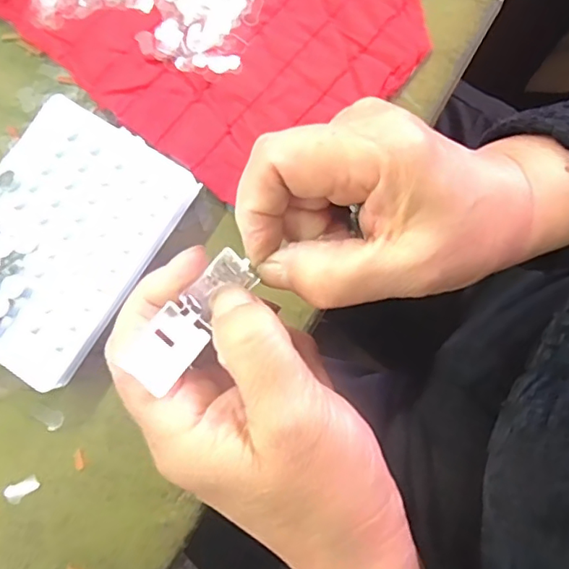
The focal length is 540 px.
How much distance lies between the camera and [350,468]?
0.179 meters

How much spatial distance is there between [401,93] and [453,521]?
258mm

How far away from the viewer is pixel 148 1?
1.059ft

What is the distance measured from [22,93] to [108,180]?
0.096 meters

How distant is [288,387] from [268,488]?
3.1 cm

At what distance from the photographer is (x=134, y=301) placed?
185 millimetres

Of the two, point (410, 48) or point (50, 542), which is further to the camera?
point (410, 48)

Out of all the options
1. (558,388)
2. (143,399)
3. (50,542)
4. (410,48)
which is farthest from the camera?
(410,48)

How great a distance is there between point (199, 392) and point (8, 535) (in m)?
0.173

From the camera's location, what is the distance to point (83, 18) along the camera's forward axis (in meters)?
0.322

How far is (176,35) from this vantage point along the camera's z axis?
31.6 cm

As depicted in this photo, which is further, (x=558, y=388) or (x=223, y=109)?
(x=223, y=109)

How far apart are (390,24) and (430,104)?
0.175 feet

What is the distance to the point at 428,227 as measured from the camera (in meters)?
0.180

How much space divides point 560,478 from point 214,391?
4.46 inches

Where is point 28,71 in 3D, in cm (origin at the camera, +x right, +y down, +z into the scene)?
(-15.8, -13.2, 32.6)

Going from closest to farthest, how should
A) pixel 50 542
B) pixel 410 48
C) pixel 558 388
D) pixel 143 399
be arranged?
1. pixel 143 399
2. pixel 558 388
3. pixel 50 542
4. pixel 410 48

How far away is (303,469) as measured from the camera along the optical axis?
0.564ft

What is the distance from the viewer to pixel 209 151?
30.3cm

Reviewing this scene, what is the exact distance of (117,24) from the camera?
32.1 centimetres

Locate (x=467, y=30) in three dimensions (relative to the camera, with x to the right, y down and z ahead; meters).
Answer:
(0.109, -0.151, 0.316)

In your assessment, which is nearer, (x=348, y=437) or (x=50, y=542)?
(x=348, y=437)

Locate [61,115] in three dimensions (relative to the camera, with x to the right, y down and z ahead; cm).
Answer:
(-12.2, -9.2, 29.0)
